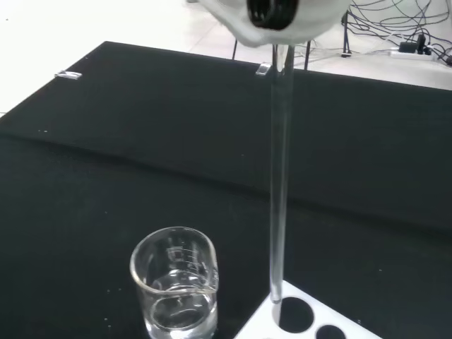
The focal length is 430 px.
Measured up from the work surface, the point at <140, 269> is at 8.5 cm.
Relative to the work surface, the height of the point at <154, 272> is 5.7 cm.
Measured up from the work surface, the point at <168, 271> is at 4.5 cm.
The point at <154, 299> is 8.4 cm above the work surface.
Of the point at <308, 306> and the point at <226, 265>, the point at <308, 306> is higher.
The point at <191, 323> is 3.0 cm above the work surface.
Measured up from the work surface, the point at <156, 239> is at 9.3 cm.
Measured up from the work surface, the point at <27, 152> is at 0.0 cm.
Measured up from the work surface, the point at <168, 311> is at 5.6 cm.
